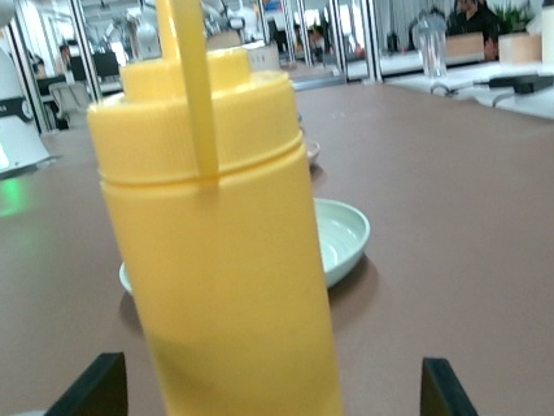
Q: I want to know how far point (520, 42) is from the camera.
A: 1608 mm
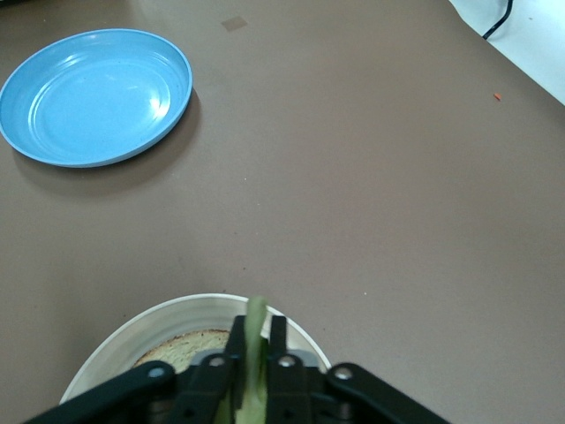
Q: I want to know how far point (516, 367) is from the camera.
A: 266 mm
